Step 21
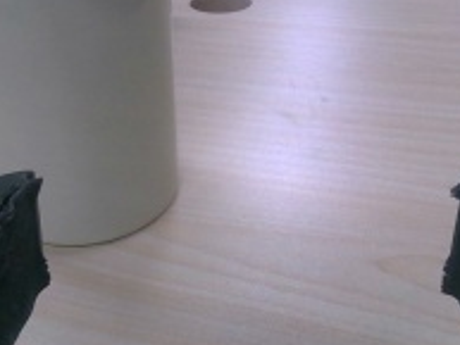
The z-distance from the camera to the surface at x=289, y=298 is 17 centimetres.
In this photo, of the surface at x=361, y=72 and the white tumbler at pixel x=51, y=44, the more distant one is the surface at x=361, y=72.
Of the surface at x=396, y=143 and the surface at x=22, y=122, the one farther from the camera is the surface at x=396, y=143.
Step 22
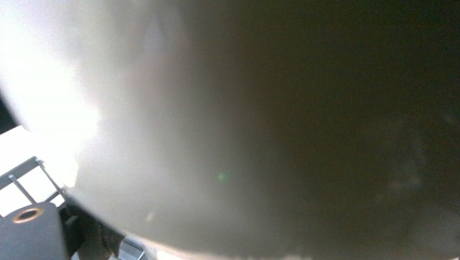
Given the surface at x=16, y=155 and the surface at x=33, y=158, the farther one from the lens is the surface at x=16, y=155.
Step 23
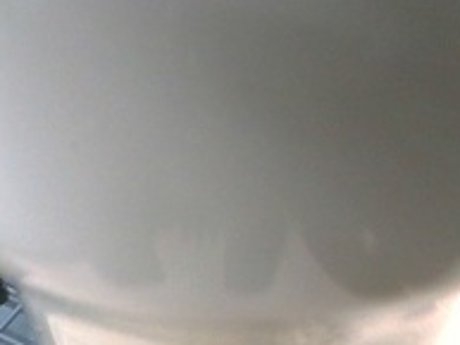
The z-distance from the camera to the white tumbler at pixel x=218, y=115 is 5 centimetres.
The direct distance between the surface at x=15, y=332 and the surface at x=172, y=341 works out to 19 centimetres.
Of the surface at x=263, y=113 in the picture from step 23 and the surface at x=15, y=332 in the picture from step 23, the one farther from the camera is the surface at x=15, y=332 in the picture from step 23.
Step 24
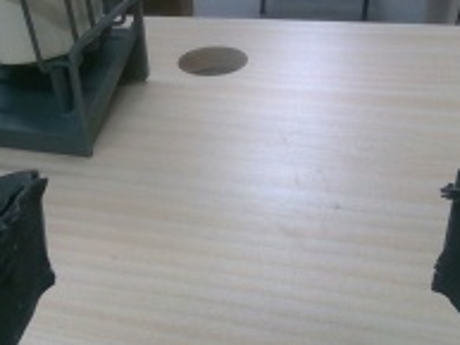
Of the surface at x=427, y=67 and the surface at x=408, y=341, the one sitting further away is the surface at x=427, y=67.
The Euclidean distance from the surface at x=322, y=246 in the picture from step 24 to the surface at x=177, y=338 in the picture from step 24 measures 7 centimetres.
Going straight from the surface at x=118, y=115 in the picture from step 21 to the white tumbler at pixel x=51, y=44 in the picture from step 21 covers 3 centimetres.
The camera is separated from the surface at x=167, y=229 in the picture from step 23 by 5 centimetres.
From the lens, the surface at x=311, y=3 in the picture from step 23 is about 4 centimetres away.
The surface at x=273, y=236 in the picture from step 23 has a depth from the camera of 5 centimetres.
